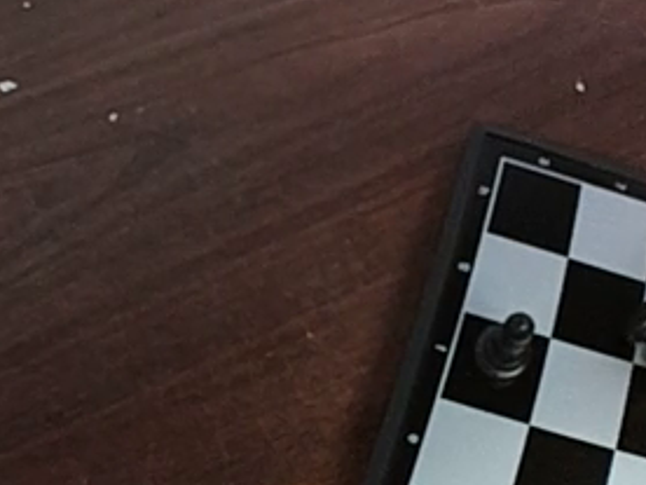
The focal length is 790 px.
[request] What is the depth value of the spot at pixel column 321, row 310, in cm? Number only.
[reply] 28.5
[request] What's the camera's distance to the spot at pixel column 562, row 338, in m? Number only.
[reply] 0.264
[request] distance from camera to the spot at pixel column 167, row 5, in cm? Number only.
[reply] 34.4
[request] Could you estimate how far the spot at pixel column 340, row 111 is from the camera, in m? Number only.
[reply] 0.320
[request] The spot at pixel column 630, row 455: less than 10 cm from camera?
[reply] No.
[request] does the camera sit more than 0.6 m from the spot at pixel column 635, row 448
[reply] No.
